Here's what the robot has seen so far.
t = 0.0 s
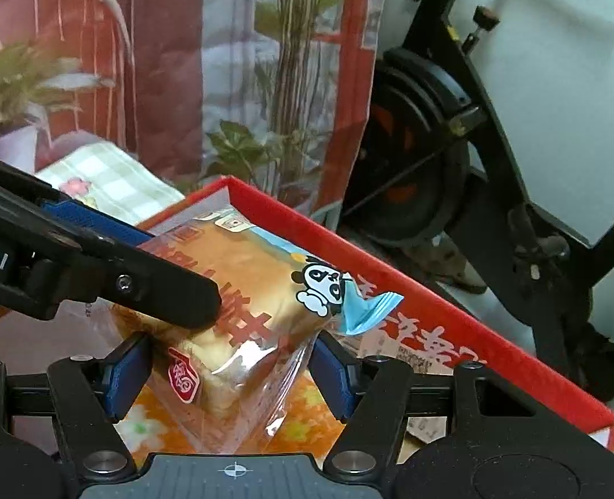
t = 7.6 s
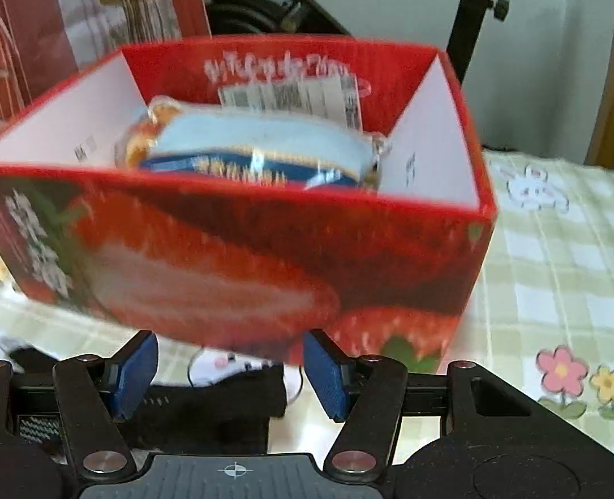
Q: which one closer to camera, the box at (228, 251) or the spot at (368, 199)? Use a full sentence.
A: From the camera's viewpoint, the closer of the box at (228, 251) and the spot at (368, 199) is the spot at (368, 199).
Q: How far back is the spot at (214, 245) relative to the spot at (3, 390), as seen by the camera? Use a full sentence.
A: The additional distance from the camera to the spot at (214, 245), beyond the spot at (3, 390), is 12.3 cm.
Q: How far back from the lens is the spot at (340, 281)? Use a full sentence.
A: From the look of it, the spot at (340, 281) is 18.6 cm from the camera.
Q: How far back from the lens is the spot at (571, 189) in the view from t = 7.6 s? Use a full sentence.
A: In camera coordinates, the spot at (571, 189) in the view from t = 7.6 s has a depth of 38.4 cm.
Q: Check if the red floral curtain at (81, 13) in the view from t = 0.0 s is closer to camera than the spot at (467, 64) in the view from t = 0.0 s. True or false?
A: true
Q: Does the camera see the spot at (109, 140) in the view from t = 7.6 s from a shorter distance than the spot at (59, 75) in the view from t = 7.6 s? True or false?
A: true
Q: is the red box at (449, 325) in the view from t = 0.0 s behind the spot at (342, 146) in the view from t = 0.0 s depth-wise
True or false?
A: false
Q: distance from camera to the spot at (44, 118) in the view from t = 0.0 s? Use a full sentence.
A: The spot at (44, 118) in the view from t = 0.0 s is at a depth of 45.6 cm.
